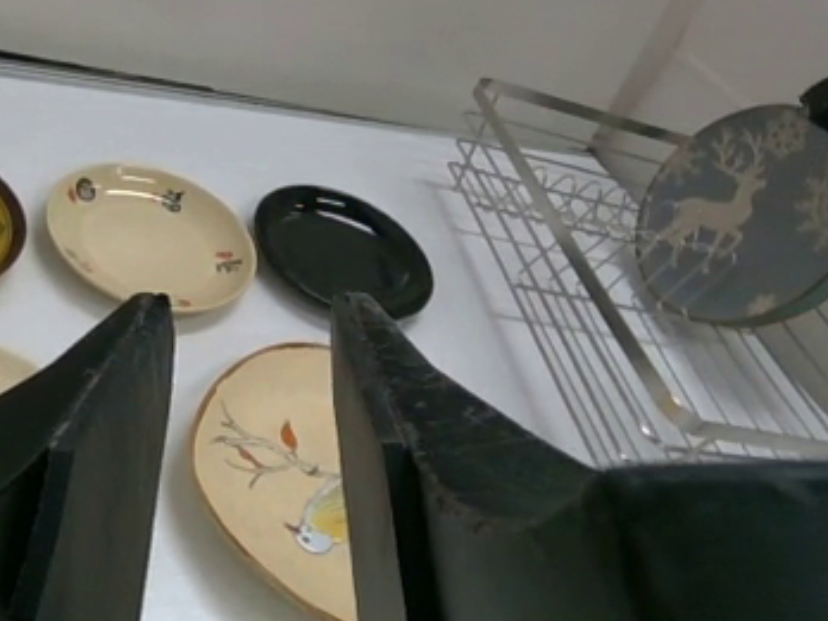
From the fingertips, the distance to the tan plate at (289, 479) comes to 0.406 m.
